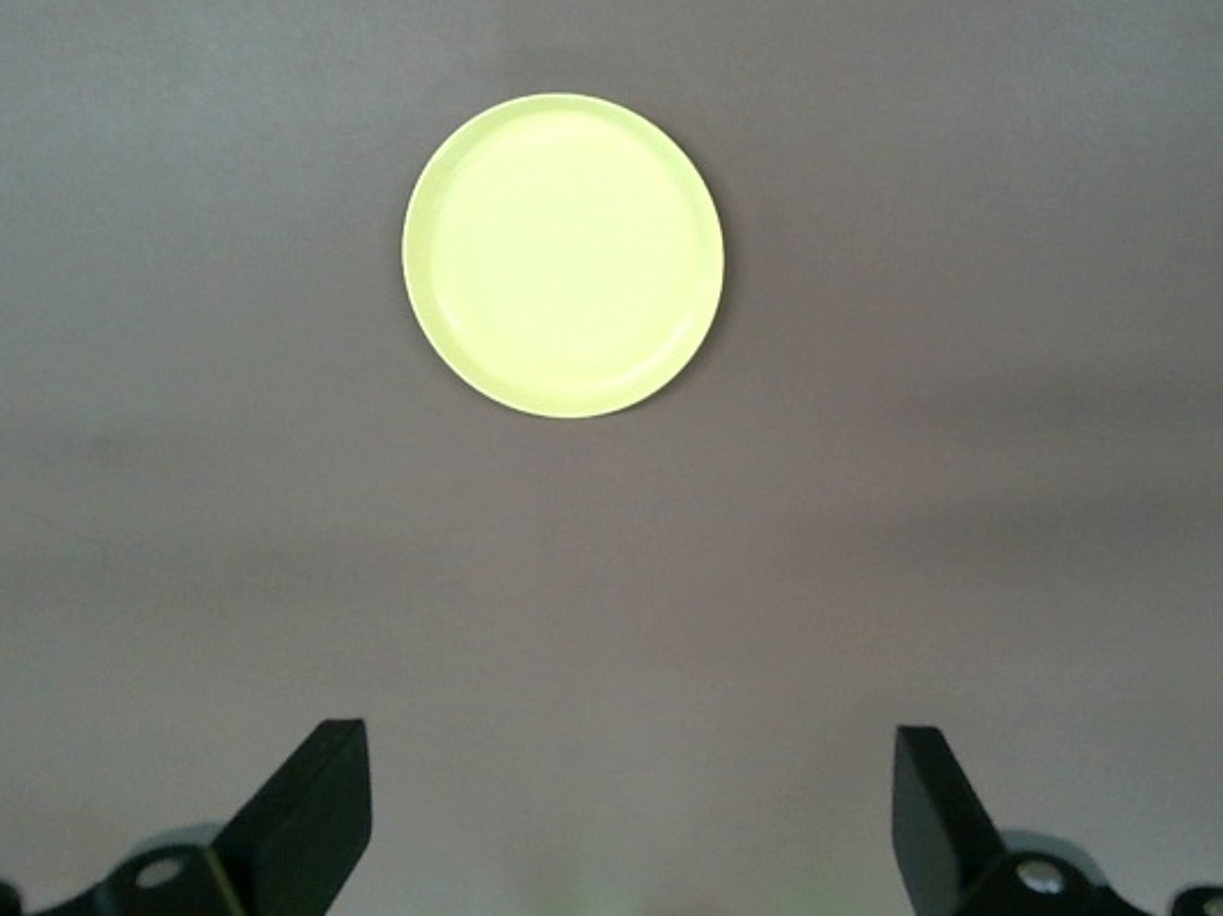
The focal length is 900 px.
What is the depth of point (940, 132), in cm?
51.3
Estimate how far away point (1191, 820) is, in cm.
63.2
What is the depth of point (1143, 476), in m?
0.566
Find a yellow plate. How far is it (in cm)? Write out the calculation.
Position in the image: (564, 252)
Endpoints: (564, 95), (564, 416)
Size in pixels = 416 - 95 = 321 px
Physical size: about 18.5 cm
Distance = focal length * physical size / size in pixels = 900 * 18.5 / 321 = 51.9 cm
